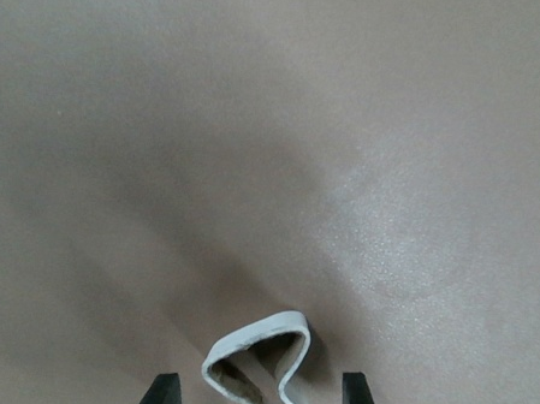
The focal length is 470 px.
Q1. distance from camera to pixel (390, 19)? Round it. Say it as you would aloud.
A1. Sixteen centimetres.

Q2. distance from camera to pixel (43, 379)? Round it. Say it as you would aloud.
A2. Seventeen centimetres.

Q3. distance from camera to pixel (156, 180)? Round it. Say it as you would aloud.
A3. Sixteen centimetres.

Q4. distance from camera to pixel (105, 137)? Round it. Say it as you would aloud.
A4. Sixteen centimetres.

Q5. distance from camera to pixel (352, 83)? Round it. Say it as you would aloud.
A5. Sixteen centimetres.

